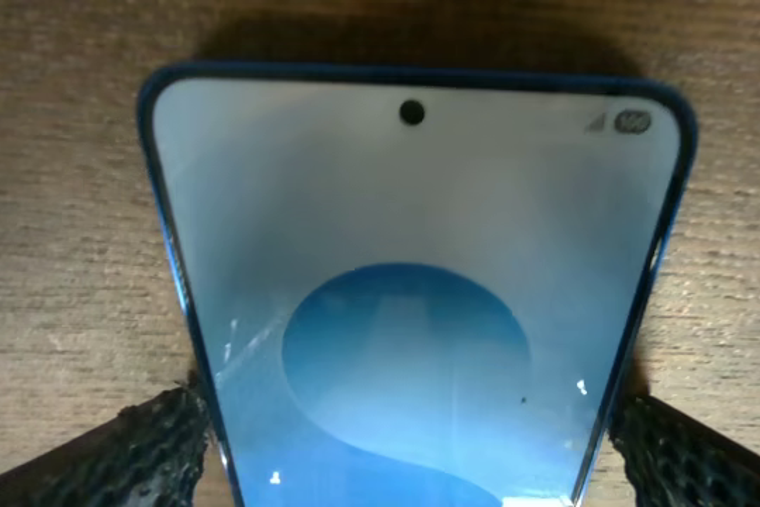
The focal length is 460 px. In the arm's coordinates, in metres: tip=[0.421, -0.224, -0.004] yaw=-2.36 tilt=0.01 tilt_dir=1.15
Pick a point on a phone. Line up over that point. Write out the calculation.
Phone: pixel (417, 213)
Going straight down, the gripper lands at: (418, 416)
Error right in the image ~ 0.001 m
Error up in the image ~ 0.047 m
Image right, in the arm's axes = (cos(yaw), sin(yaw)) = (cos(-2.36), sin(-2.36)) = (-0.710, -0.704)
Image up, in the arm's axes = (-sin(yaw), cos(yaw)) = (0.704, -0.710)
Move = error right * image right + error up * image up = 0.001 * (-0.710, -0.704) + 0.047 * (0.704, -0.710) = (0.032, -0.034) m
Goal = tip + move = (0.421, -0.224) + (0.032, -0.034) = (0.453, -0.258) m
Distance to move = sqrt(0.032**2 + (-0.034)**2) = 0.047 m
Already lined up (within 0.02 m)? 0.047 >= 0.02, so no
